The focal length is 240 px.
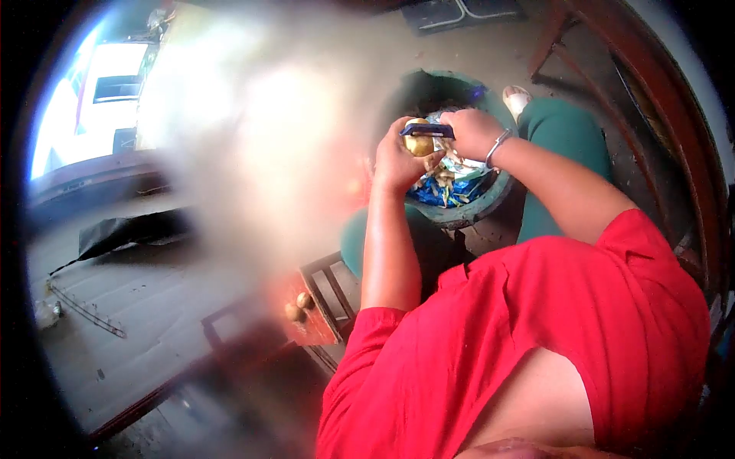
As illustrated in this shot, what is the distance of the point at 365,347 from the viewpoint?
0.819 feet

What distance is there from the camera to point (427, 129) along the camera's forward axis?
31.8cm

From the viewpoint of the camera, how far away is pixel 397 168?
0.322m

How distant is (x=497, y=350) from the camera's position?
0.158 m

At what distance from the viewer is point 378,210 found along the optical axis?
33.5cm

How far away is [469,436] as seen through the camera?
12.0cm

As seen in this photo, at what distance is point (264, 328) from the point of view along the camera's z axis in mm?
828

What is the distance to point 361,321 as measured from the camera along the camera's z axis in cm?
29.6

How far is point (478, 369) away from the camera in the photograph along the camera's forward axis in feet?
0.502

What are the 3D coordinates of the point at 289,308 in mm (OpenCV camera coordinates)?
(-333, 245, 737)

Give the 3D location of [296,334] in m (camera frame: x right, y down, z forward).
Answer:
(-0.345, 0.373, 0.808)
